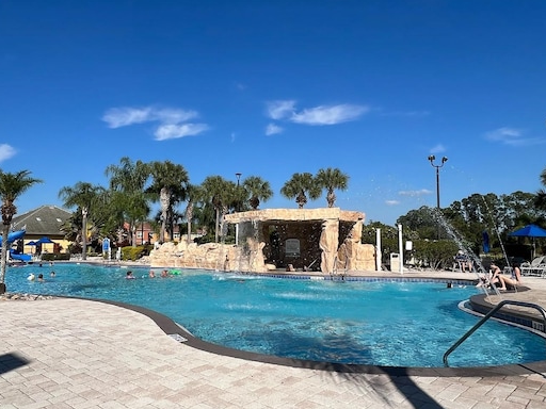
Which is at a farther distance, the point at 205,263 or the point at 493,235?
the point at 493,235

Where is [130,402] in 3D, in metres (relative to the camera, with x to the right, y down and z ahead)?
(-1.42, 1.98, 3.88)

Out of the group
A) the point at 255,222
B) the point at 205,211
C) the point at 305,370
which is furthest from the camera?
the point at 205,211

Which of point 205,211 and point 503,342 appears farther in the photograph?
point 205,211

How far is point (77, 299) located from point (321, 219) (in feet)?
44.7

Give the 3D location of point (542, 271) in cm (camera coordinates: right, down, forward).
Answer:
(1186, 297, 1834)

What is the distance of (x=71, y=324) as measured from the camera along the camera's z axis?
7642mm

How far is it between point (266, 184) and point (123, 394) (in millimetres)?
38177

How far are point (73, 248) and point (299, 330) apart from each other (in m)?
41.3

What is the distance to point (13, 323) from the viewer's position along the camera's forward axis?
7700 mm

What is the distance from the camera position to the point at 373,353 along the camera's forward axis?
735cm

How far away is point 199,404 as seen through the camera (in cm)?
382

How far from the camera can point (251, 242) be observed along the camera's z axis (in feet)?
80.7

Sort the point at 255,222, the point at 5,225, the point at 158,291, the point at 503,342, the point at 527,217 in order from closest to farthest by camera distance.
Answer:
1. the point at 503,342
2. the point at 5,225
3. the point at 158,291
4. the point at 255,222
5. the point at 527,217

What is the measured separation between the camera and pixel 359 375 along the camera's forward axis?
15.5 feet

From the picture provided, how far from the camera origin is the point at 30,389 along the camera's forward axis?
166 inches

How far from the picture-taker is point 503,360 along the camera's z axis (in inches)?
271

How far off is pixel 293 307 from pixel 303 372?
25.9 ft

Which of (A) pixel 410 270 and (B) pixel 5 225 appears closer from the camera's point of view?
(B) pixel 5 225

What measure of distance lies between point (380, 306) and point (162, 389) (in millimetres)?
9630

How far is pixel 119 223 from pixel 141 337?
4041 cm

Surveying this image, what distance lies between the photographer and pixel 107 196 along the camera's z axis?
146 feet

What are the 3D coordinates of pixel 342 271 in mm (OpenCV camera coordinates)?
(3932, 3801, 22916)
